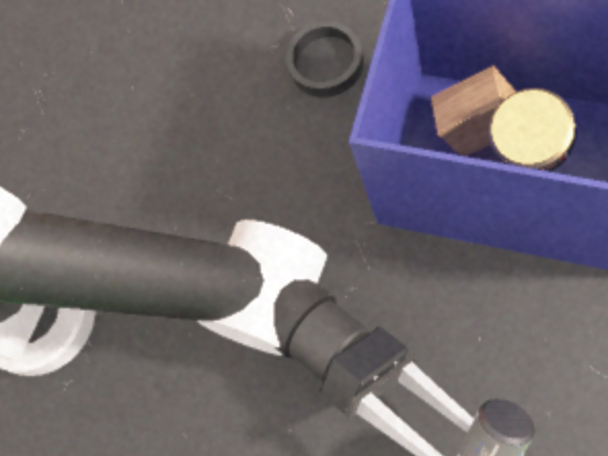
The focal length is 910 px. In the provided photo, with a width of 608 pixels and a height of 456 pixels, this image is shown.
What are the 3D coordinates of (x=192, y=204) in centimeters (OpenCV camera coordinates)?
(-13.1, -2.8, 108.7)

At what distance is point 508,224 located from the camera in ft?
3.013

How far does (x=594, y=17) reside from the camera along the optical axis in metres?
0.873

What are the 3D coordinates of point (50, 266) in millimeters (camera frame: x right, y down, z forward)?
(-208, 31, 766)

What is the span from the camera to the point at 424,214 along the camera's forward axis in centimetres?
96.0

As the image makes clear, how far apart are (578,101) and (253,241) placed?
410 millimetres

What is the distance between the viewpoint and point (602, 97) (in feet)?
3.321

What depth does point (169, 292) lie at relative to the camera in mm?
849

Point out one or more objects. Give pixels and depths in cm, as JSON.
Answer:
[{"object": "block", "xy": [469, 109], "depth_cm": 96.2}, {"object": "can", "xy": [533, 130], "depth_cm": 90.1}]

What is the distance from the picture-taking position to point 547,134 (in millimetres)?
895

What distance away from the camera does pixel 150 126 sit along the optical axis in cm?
113.4

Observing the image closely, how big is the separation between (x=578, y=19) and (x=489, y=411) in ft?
1.286

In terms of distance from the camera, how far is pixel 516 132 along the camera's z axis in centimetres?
90.7
